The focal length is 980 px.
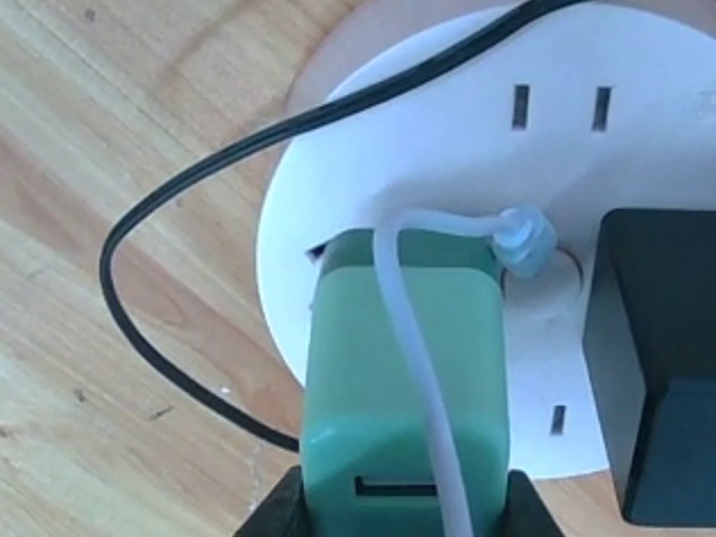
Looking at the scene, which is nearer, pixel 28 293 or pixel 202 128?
pixel 202 128

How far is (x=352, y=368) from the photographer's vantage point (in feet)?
0.397

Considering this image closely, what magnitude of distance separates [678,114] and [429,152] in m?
0.039

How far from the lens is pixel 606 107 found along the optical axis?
0.150m

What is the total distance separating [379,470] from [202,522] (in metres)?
0.150

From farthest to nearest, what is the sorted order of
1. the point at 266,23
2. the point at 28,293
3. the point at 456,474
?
1. the point at 28,293
2. the point at 266,23
3. the point at 456,474

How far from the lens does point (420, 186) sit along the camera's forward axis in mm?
160

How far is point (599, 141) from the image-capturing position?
154mm

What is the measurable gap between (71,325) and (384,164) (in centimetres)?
9.4

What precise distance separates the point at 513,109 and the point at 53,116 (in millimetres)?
89

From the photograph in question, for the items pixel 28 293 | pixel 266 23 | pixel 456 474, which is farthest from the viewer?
pixel 28 293

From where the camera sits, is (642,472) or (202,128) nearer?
(642,472)

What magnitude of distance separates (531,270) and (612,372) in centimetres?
2.0

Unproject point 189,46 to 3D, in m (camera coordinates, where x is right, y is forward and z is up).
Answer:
(-0.029, 0.181, 0.039)

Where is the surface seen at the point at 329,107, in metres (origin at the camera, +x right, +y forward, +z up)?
(-0.004, 0.152, 0.024)

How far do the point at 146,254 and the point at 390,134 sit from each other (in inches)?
2.87

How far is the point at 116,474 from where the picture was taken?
24.5cm

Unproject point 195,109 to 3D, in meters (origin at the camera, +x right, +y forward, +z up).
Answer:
(-0.029, 0.188, 0.029)

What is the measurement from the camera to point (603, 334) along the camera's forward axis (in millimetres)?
154

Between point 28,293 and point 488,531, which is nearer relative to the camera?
point 488,531

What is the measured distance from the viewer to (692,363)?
125 mm

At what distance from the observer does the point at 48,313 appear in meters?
0.217

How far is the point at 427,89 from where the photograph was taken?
0.151 metres
